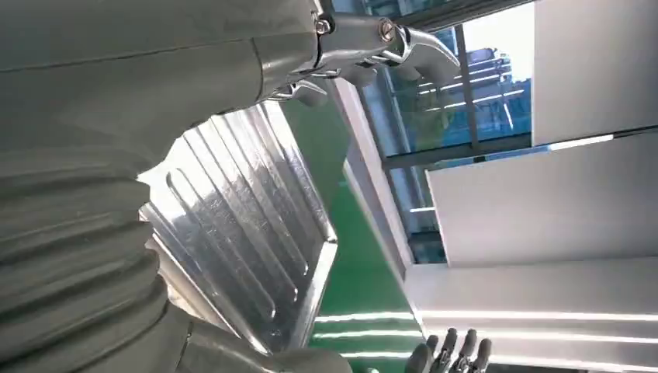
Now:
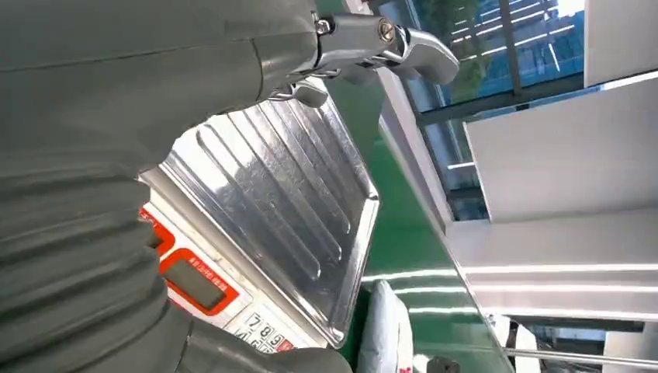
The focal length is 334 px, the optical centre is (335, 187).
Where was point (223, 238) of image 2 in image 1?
[181, 276]
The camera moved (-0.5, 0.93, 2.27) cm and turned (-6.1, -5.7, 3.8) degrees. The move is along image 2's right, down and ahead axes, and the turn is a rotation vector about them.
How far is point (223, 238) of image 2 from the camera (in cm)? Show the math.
In image 1: (181, 276)
Lens distortion: small
With the camera's turn undone = (181, 276) rotated by (6.1, 5.7, -3.8) degrees = (227, 244)
Parallax in y = 244 − 238 = 6 px, too small to triangulate
Estimated depth ≈ 23.9 cm
